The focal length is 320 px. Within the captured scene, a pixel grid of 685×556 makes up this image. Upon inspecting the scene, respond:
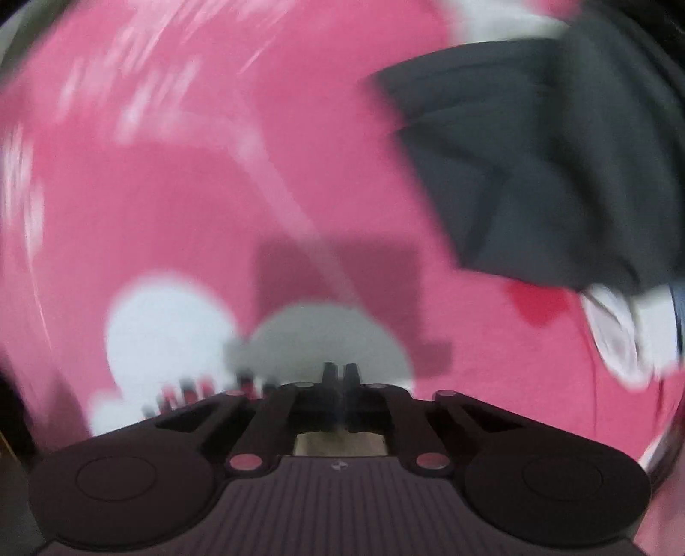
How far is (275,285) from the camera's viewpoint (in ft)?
0.53

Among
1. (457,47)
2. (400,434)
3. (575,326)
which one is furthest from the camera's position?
(575,326)

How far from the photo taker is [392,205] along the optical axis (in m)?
0.16

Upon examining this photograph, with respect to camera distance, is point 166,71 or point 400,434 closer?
point 400,434

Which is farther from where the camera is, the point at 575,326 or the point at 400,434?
the point at 575,326

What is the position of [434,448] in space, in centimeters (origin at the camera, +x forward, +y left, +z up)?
(6.2, -2.1, -3.3)

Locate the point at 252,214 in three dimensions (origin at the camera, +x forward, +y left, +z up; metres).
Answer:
(0.157, 0.044, 0.043)

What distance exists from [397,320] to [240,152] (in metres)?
0.12

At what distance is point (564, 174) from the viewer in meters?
0.14

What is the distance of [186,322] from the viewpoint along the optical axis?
161mm

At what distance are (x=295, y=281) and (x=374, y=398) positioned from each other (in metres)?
0.09

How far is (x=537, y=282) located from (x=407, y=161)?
10.1 cm

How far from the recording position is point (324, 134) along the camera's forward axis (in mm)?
155

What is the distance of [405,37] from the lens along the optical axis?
0.490 feet

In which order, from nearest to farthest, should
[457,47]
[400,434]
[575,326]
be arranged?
[400,434], [457,47], [575,326]

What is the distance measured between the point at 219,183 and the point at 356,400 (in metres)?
0.13

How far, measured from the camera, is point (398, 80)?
146mm

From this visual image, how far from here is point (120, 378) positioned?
0.16 meters

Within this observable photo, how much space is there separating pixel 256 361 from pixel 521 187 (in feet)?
0.57

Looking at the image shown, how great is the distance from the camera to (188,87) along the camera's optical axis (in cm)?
14.6

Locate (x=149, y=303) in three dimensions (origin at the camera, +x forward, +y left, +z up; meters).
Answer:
(0.159, 0.106, -0.003)

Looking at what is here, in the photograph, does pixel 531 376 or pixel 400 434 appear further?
pixel 531 376

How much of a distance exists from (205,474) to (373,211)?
0.463 feet
